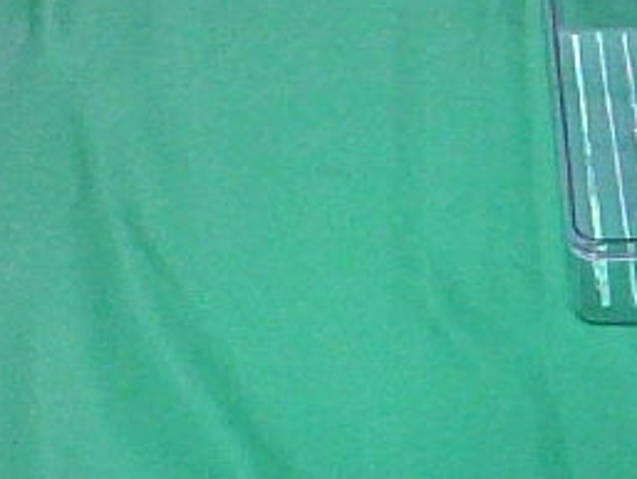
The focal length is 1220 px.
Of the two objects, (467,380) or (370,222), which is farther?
(370,222)

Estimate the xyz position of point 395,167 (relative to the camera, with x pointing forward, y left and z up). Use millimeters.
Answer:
(511, -32, 30)

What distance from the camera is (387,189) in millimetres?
502

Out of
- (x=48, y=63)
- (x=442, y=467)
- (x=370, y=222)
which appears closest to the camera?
(x=442, y=467)

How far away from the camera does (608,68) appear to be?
54.3cm

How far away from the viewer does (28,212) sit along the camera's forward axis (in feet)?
1.671

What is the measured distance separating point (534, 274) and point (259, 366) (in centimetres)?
11.1

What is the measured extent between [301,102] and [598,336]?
177 millimetres

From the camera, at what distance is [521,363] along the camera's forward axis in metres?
0.437

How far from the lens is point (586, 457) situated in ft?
1.336

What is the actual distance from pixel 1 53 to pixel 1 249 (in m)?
0.126

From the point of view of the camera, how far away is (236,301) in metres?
0.468

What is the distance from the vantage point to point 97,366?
17.77 inches

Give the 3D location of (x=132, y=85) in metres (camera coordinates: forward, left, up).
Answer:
(0.560, 0.083, 0.069)

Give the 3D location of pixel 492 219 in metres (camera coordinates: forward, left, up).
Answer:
(0.486, -0.069, 0.008)

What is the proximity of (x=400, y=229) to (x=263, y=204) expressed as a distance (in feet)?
0.190

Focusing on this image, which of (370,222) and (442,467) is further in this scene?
(370,222)

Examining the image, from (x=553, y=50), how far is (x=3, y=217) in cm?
23.4

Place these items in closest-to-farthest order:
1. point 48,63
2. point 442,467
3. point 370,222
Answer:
1. point 442,467
2. point 370,222
3. point 48,63

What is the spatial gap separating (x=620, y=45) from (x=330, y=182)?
0.153 m

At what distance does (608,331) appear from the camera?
44.3cm

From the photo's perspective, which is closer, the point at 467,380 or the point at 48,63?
the point at 467,380

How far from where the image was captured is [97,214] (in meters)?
0.506
